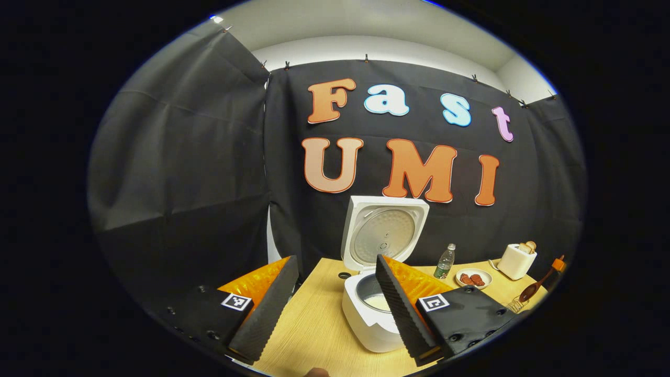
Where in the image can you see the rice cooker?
(372,320)

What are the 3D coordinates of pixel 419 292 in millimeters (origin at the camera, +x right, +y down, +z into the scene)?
(52, 72, 75)

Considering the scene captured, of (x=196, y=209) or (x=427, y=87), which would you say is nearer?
(x=196, y=209)

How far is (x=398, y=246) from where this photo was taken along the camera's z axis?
42.0cm

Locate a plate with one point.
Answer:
[460, 277]

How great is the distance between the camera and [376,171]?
73.3 centimetres

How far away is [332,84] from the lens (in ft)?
2.486

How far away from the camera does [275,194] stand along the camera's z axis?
89.2cm

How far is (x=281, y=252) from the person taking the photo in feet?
3.068

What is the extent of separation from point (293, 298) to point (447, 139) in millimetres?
990

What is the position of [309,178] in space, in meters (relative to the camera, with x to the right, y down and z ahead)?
(-0.132, -0.067, 0.839)

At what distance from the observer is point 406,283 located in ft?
0.297

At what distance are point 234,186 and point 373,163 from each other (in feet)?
2.039

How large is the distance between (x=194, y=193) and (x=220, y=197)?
4.91 inches

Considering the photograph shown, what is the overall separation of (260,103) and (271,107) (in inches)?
2.96

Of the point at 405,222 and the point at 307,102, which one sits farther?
the point at 307,102

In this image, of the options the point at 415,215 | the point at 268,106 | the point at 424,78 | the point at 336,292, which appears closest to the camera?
the point at 415,215

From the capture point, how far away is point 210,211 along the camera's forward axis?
0.477 metres

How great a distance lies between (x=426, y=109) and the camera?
650 mm
